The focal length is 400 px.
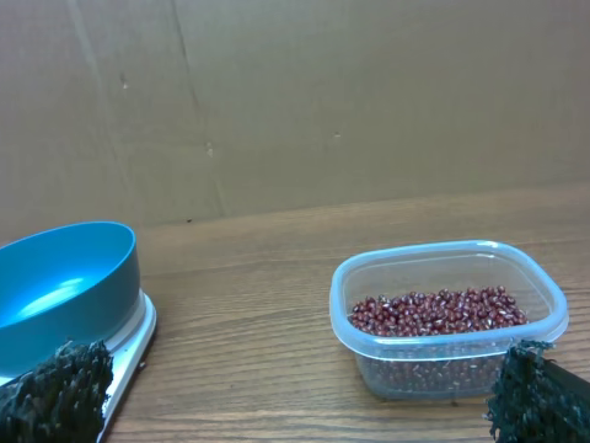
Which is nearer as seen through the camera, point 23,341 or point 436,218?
point 23,341

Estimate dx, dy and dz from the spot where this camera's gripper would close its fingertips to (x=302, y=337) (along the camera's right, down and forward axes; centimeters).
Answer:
(0.5, 7.4, 27.8)

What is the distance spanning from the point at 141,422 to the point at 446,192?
504 millimetres

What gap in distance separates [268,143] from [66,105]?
0.985 feet

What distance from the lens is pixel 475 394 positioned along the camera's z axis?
281 mm

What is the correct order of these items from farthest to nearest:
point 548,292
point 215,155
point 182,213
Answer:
point 182,213 → point 215,155 → point 548,292

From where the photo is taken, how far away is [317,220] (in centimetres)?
58.9

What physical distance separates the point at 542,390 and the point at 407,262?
0.269 m

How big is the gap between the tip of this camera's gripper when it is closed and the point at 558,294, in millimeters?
243

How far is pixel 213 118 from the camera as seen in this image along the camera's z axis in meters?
0.585

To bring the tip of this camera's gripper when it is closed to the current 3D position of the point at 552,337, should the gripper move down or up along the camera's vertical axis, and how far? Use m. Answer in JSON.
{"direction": "down", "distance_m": 0.037}

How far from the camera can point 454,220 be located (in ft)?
1.726

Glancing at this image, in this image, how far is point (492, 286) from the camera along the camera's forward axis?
333 millimetres

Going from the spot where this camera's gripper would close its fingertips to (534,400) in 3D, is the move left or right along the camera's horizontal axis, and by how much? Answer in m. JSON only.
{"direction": "right", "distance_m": 0.046}

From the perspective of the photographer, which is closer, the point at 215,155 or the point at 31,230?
the point at 215,155

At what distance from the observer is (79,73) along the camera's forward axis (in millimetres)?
571

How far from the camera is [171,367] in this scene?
365 mm

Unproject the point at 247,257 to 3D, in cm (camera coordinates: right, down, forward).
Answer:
(-6.1, 4.7, 52.4)

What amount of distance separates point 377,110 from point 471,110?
132 millimetres

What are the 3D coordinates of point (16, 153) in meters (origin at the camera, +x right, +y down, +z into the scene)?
(-0.434, -0.107, 0.632)

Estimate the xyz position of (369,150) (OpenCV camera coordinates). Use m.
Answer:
(0.111, -0.105, 0.591)

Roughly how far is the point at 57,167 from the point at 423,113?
1.862 ft

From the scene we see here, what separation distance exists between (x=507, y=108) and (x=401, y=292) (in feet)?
1.188

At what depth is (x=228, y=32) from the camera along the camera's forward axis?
531 mm

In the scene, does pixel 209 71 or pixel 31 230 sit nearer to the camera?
pixel 209 71

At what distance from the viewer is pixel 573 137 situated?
1.841ft

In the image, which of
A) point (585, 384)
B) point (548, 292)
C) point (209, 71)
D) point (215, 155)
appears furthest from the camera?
point (215, 155)
